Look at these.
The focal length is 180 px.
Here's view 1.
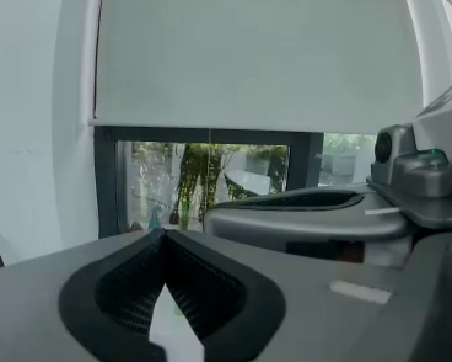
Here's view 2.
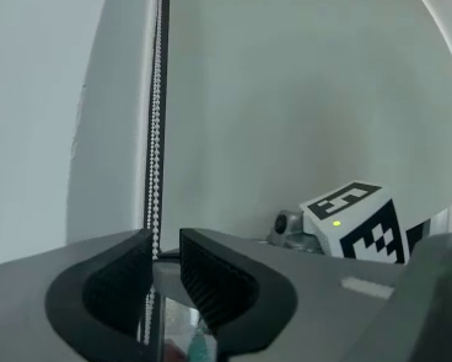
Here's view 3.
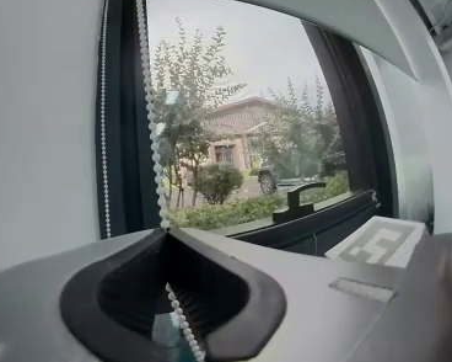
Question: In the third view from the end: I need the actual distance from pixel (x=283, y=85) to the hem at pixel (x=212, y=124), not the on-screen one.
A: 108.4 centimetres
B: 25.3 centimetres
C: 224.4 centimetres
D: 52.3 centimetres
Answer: B: 25.3 centimetres

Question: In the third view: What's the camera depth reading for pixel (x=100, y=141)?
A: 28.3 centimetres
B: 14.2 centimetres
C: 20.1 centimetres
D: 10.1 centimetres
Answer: C: 20.1 centimetres

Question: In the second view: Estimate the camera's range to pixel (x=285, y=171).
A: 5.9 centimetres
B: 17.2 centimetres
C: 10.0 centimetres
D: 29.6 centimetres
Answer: D: 29.6 centimetres

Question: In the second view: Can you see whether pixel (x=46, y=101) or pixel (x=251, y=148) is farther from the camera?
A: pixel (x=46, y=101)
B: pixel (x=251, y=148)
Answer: B: pixel (x=251, y=148)

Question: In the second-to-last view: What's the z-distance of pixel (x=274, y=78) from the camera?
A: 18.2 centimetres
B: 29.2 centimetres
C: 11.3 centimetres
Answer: B: 29.2 centimetres

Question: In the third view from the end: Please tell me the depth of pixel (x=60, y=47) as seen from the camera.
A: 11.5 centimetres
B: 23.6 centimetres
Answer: B: 23.6 centimetres

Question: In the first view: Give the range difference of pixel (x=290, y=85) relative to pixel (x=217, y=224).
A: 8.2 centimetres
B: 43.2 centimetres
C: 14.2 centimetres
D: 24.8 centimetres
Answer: B: 43.2 centimetres

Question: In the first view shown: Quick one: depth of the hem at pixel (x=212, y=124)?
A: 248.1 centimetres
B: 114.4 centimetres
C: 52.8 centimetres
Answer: C: 52.8 centimetres

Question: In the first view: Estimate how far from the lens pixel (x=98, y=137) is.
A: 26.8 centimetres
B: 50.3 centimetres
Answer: B: 50.3 centimetres

